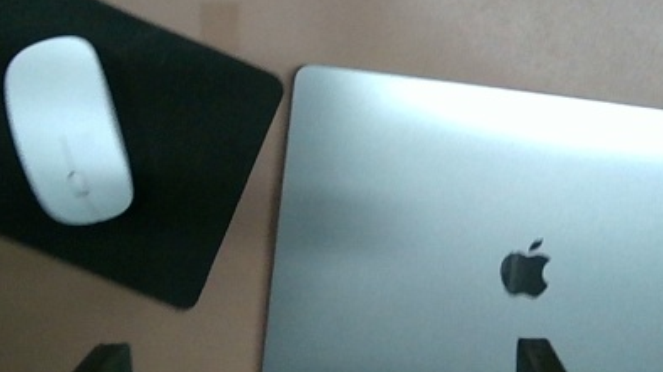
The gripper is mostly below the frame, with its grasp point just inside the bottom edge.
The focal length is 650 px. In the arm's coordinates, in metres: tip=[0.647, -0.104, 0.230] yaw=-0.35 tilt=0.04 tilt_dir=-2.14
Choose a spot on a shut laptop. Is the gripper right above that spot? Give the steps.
Shut laptop: pixel (524, 255)
Going straight down, the gripper lands at: (355, 163)
Error right in the picture ≈ 0.101 m
Error up in the picture ≈ -0.059 m
Picture right, in the arm's axes = (cos(yaw), sin(yaw)) = (cos(-0.35), sin(-0.35)) = (0.939, -0.343)
Picture up, in the arm's axes = (-sin(yaw), cos(yaw)) = (0.343, 0.939)
Move = error right × picture right + error up × picture up = 0.101 × (0.939, -0.343) + (-0.059) × (0.343, 0.939) = (0.075, -0.090) m
Goal = tip + move = (0.647, -0.104) + (0.075, -0.090) = (0.722, -0.194) m
Distance to move = √(0.075² + (-0.090)²) = 0.117 m
Lined up (within 0.02 m)? 0.117 ≥ 0.02, so no
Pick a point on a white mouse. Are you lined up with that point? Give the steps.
White mouse: pixel (69, 128)
Going straight down, the gripper lands at: (355, 163)
Error right in the picture ≈ -0.163 m
Error up in the picture ≈ 0.027 m
Picture right, in the arm's axes = (cos(yaw), sin(yaw)) = (cos(-0.35), sin(-0.35)) = (0.939, -0.343)
Picture up, in the arm's axes = (-sin(yaw), cos(yaw)) = (0.343, 0.939)
Move = error right × picture right + error up × picture up = -0.163 × (0.939, -0.343) + 0.027 × (0.343, 0.939) = (-0.144, 0.081) m
Goal = tip + move = (0.647, -0.104) + (-0.144, 0.081) = (0.503, -0.023) m
Distance to move = √((-0.144)² + 0.081²) = 0.165 m
Lined up (within 0.02 m)? 0.165 ≥ 0.02, so no
